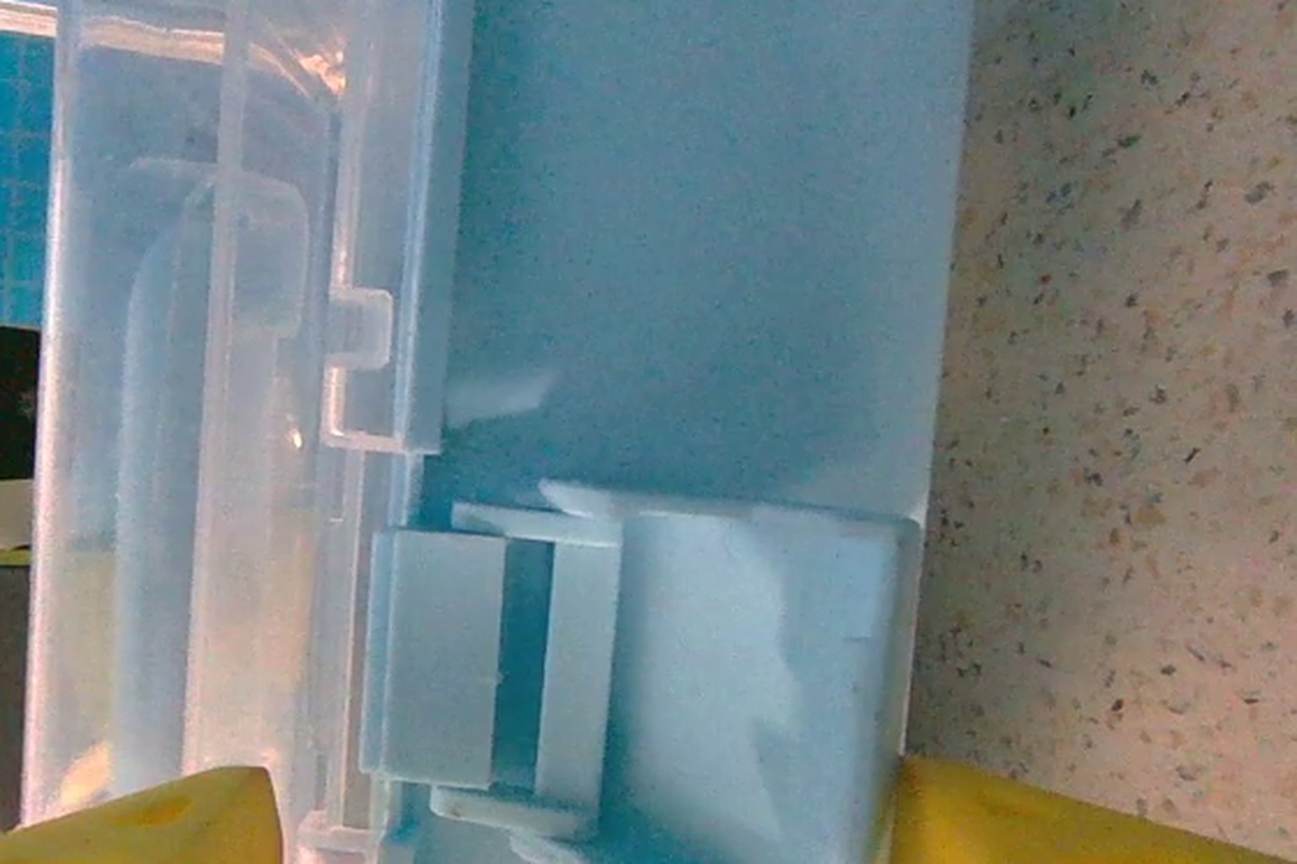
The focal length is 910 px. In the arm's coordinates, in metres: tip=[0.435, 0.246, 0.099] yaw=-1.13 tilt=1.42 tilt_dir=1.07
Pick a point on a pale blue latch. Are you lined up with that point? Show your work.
Pale blue latch: at (580, 652)
Going straight down, the gripper lands at: (572, 811)
Error right in the picture ≈ 0.009 m
Error up in the picture ≈ 0.015 m
Picture right, in the arm's axes = (cos(yaw), sin(yaw)) = (cos(-1.13), sin(-1.13)) = (0.427, -0.904)
Picture up, in the arm's axes = (-sin(yaw), cos(yaw)) = (0.904, 0.427)
Move = error right × picture right + error up × picture up = 0.009 × (0.427, -0.904) + 0.015 × (0.904, 0.427) = (0.017, -0.002) m
Goal = tip + move = (0.435, 0.246) + (0.017, -0.002) = (0.452, 0.244) m
Distance to move = √(0.017² + (-0.002)²) = 0.017 m
Lined up (within 0.02 m)? 0.017 < 0.02, so yes
